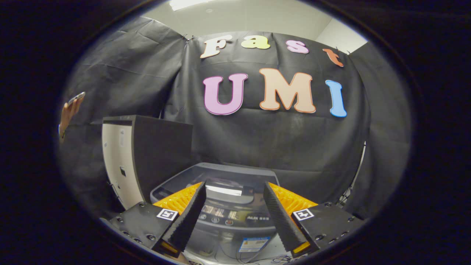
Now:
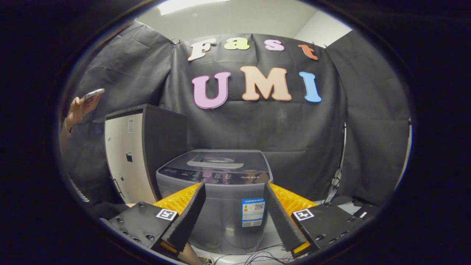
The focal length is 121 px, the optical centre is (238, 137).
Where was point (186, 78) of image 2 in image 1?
[197, 78]
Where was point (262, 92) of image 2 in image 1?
[283, 101]
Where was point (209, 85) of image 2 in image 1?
[222, 88]
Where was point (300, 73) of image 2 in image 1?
[326, 82]
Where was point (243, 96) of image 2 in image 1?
[261, 104]
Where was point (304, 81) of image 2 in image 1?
[330, 91]
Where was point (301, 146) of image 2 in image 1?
[319, 166]
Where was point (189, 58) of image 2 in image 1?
[201, 55]
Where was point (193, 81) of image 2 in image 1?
[205, 81]
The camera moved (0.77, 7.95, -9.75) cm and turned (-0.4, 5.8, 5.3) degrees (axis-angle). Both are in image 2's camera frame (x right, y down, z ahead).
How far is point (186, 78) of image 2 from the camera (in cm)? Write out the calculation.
Match in image 1: (197, 78)
Lens distortion: too large to triangulate
Depth by eye ~ 77.4 cm
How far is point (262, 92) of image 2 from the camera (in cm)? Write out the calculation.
Match in image 1: (283, 101)
Lens distortion: too large to triangulate
Depth by eye ~ 70.9 cm
